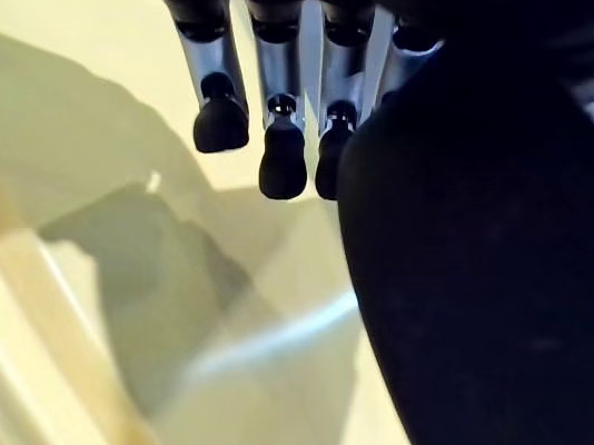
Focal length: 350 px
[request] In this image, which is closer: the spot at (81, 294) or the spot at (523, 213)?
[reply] spot at (523, 213)
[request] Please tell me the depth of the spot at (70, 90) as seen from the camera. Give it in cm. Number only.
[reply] 12.7
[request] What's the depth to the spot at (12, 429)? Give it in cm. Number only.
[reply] 6.6
